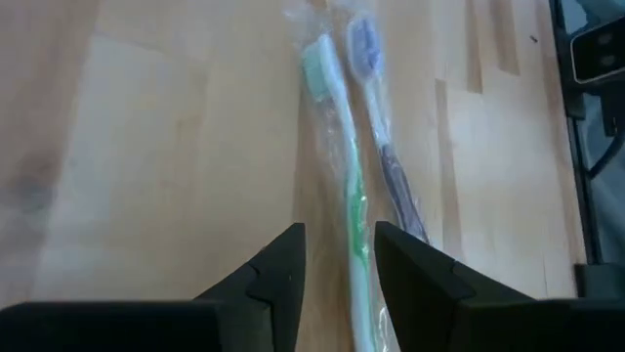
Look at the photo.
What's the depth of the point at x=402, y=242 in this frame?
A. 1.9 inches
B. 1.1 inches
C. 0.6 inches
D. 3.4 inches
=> D
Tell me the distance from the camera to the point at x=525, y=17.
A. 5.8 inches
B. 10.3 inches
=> B
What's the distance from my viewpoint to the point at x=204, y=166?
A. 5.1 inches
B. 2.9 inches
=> A
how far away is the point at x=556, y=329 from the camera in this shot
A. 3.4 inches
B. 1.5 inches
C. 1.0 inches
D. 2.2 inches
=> B
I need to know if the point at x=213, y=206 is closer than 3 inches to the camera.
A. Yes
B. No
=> B
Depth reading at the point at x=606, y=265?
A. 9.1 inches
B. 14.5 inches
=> A
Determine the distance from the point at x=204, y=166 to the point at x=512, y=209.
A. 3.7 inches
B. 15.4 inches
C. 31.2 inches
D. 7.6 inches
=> D
